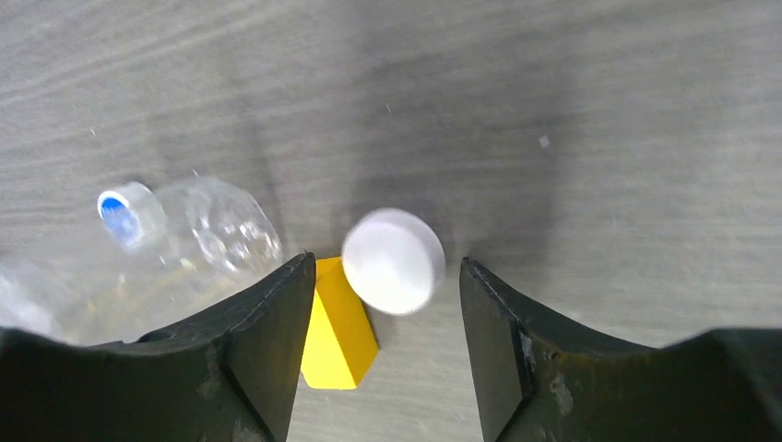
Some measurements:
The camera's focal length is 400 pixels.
To move the wider bottle seen at (x=99, y=285) onto the spot of the cap seen at (x=392, y=248) by the shortest path, which way does it go in the image, right or left? Right
Which would a vertical shutter slit moving right-to-left across the frame expose first, the cap seen at (x=392, y=248) or the wider bottle seen at (x=99, y=285)? The cap
